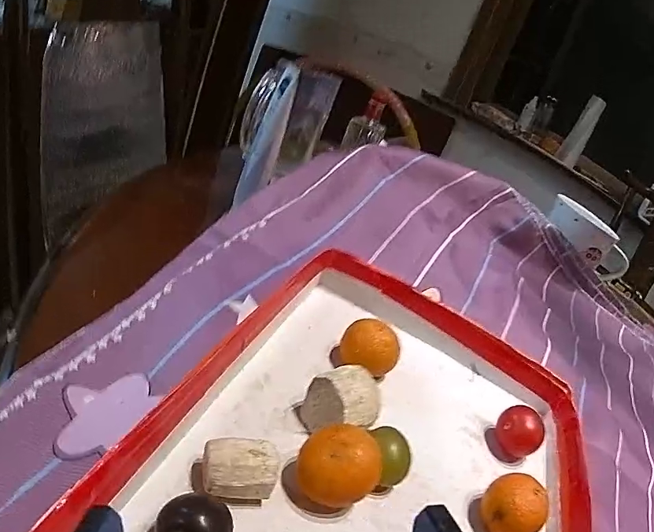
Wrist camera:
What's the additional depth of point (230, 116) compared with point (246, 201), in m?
1.397 metres
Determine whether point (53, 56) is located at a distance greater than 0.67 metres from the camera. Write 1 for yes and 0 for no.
0
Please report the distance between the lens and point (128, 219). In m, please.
0.410 metres
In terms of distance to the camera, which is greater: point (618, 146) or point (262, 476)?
point (618, 146)
